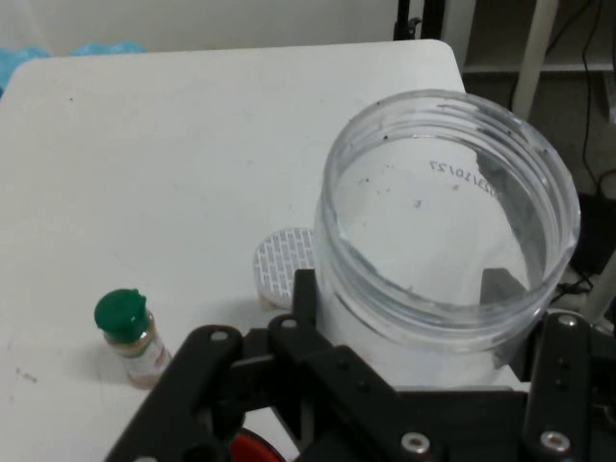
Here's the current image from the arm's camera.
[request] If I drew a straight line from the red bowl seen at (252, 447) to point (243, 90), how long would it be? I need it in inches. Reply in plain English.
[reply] About 18.7 inches apart.
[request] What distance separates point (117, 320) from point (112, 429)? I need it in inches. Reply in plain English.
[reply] roughly 4.4 inches
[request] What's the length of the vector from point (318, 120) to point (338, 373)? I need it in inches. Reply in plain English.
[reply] Looks like 24.0 inches.
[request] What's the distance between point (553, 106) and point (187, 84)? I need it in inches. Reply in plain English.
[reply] Looks like 42.9 inches.
